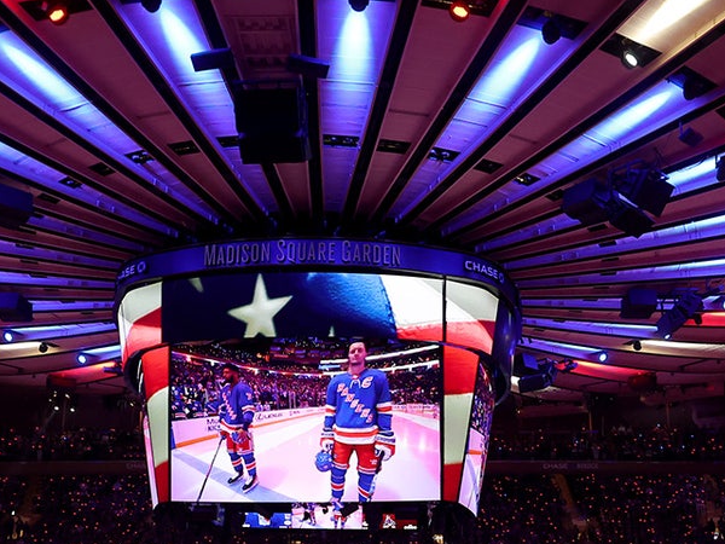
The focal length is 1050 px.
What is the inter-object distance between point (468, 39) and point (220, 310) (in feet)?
27.3

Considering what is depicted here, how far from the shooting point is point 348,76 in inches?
577

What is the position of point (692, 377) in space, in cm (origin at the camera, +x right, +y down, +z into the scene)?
(1174, 377, 3743)

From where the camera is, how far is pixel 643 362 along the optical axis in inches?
1302

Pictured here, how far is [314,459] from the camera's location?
65.4ft

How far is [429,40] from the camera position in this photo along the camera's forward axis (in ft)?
44.5

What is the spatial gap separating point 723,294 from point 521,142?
29.9ft

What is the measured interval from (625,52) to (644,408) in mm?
39149

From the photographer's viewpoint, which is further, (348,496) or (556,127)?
(348,496)

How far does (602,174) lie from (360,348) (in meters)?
5.91

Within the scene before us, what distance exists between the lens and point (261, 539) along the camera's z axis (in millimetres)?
40664

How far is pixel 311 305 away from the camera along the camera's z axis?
770 inches

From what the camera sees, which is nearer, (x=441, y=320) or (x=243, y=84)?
(x=243, y=84)

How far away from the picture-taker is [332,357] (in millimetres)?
20297

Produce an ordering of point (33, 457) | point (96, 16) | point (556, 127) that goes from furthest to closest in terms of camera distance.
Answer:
point (33, 457), point (556, 127), point (96, 16)

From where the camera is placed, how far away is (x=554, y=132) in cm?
1629

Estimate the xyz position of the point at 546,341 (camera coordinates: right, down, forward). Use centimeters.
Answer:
(527, 200, 3005)

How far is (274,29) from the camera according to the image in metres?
13.4

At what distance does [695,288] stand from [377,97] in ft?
37.1

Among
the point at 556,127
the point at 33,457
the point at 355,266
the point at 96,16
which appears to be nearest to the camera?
the point at 96,16

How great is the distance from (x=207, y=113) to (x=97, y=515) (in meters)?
30.3

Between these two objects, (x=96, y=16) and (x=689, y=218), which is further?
(x=689, y=218)

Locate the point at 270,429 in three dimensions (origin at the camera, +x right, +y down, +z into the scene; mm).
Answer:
(-1781, 3035, 20009)
